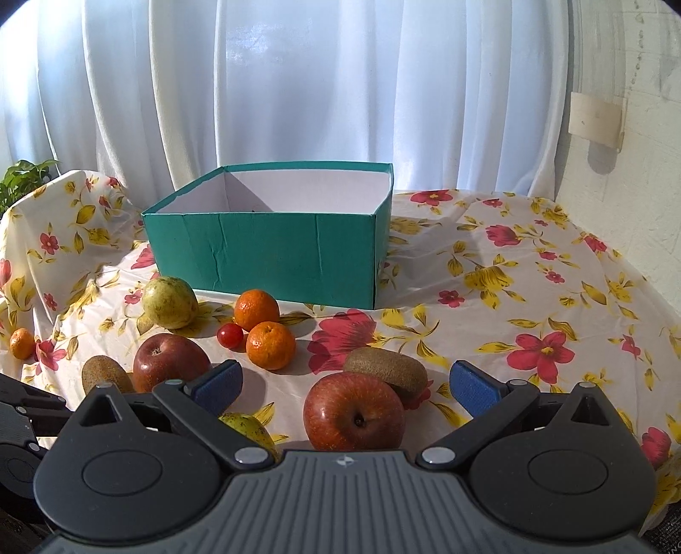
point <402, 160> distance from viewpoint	59.2 centimetres.
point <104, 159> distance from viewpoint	57.1 centimetres.
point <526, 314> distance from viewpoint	32.4 centimetres.
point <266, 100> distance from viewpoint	51.2 centimetres.
